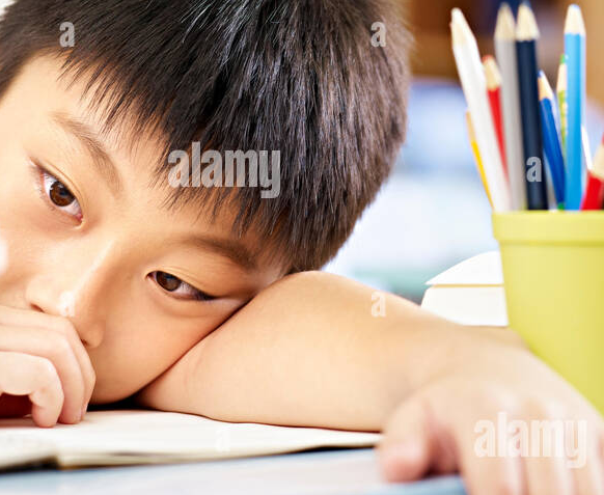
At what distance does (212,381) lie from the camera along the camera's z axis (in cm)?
84

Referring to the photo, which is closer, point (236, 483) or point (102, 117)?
point (236, 483)

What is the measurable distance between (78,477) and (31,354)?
0.17 m

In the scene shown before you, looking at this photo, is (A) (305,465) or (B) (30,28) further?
(B) (30,28)

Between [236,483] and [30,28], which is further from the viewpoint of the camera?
[30,28]

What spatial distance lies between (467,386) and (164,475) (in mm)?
120

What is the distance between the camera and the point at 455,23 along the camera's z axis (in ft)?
2.25

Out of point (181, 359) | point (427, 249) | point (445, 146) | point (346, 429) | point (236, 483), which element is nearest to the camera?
point (236, 483)

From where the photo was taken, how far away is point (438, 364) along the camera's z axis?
0.67 m

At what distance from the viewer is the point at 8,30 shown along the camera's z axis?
104cm

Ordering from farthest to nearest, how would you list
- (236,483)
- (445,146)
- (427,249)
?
1. (445,146)
2. (427,249)
3. (236,483)

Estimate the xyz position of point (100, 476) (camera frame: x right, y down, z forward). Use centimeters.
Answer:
(-8, 9, 60)

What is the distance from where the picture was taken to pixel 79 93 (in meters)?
0.91

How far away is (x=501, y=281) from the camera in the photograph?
77 centimetres

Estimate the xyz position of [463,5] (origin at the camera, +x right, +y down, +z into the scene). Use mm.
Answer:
(510, -765, 5104)

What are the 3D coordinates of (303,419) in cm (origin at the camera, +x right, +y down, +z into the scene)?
(0, 8, 77)

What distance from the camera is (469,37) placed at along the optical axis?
0.69 metres

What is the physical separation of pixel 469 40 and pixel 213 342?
252mm

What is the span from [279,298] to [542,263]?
22 cm

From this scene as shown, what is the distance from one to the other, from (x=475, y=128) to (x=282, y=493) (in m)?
0.22

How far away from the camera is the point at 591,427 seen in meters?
0.61

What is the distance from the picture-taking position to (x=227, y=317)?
0.90 metres

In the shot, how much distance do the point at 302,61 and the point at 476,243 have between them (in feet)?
5.43
